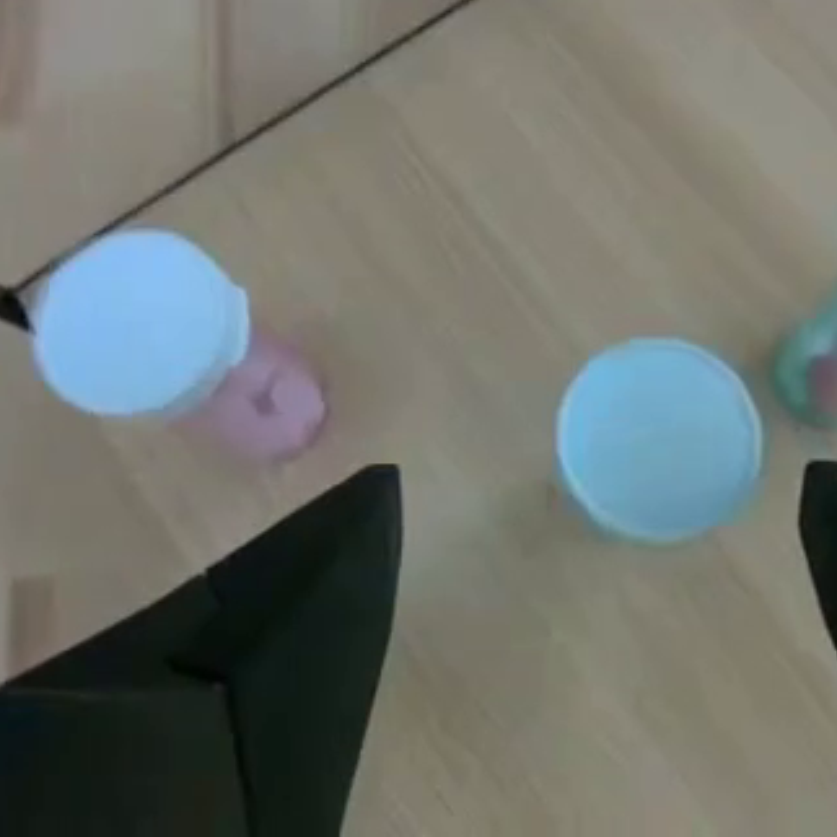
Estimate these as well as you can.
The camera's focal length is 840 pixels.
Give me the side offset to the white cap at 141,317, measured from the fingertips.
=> left 0.063 meters
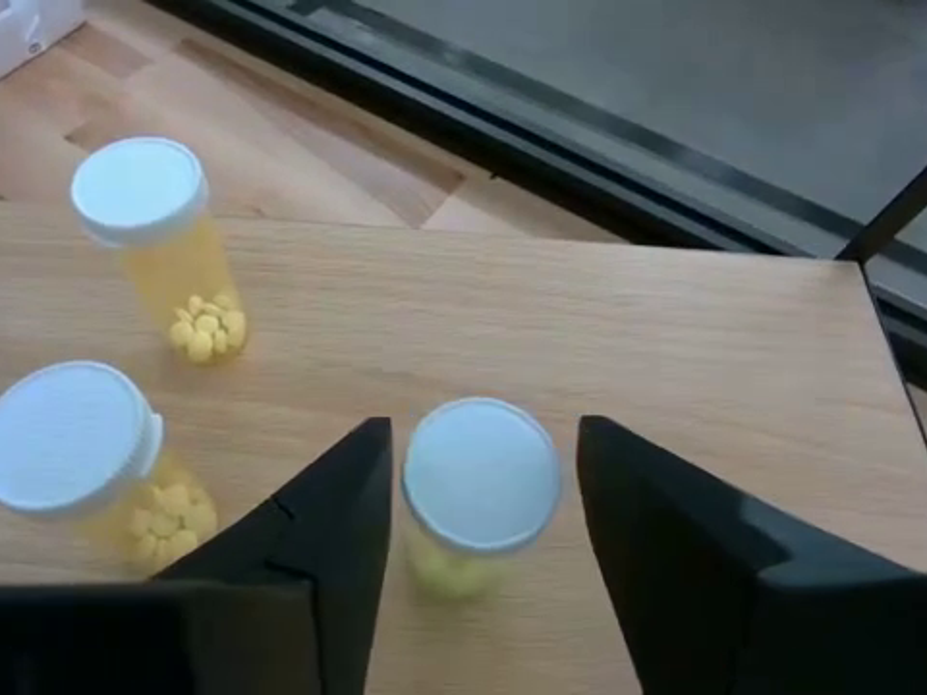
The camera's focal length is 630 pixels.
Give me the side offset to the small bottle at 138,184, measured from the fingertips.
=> left 0.072 meters
